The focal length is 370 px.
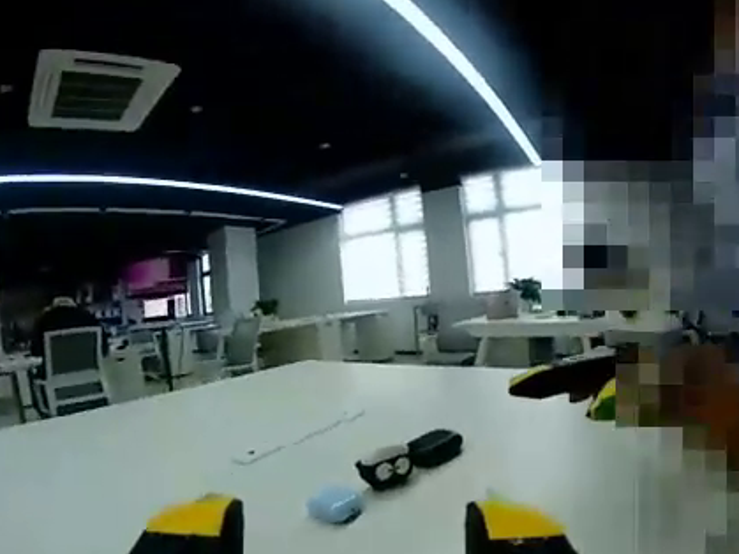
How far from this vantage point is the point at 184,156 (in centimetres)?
351.1

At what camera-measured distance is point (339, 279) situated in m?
6.426

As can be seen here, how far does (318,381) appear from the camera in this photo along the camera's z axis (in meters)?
1.010

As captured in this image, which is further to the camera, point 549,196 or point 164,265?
point 549,196

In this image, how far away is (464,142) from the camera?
4.248m

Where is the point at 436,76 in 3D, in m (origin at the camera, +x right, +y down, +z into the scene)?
(0.586, -1.751, 2.863)

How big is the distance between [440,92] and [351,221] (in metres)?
3.468

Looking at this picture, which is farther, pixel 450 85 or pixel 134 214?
pixel 134 214

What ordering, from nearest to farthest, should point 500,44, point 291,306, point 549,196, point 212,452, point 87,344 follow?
point 212,452, point 87,344, point 500,44, point 549,196, point 291,306

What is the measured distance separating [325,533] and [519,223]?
511.3cm

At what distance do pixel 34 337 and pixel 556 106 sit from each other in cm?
497.6

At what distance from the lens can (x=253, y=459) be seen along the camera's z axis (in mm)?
483

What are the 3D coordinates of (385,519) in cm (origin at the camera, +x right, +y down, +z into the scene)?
(1.9, 24.4, 32.0)

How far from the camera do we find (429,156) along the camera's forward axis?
15.208 ft

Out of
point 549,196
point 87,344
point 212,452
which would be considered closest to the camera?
point 212,452

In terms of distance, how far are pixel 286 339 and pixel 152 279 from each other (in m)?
1.971

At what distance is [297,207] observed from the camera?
6.378m

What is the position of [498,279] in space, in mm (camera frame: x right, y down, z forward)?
(1792, 5, 4982)

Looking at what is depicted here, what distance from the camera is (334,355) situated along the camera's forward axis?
442.8 cm

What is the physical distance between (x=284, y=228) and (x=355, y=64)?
489.0cm

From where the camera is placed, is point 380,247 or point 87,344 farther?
point 380,247

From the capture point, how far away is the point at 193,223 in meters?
6.175

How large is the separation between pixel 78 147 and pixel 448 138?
3943 mm
